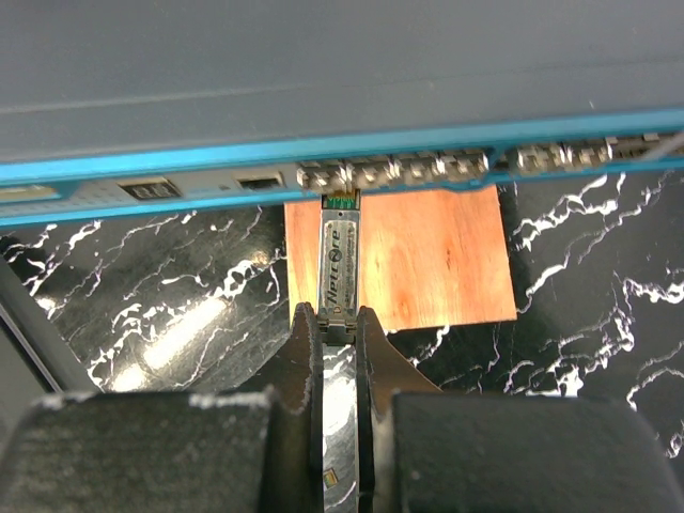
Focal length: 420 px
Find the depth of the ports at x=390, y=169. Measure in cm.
about 12.2 centimeters
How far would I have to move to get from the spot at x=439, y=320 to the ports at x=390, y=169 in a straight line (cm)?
about 31.2 centimeters
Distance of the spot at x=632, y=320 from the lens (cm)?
about 41.2 centimeters
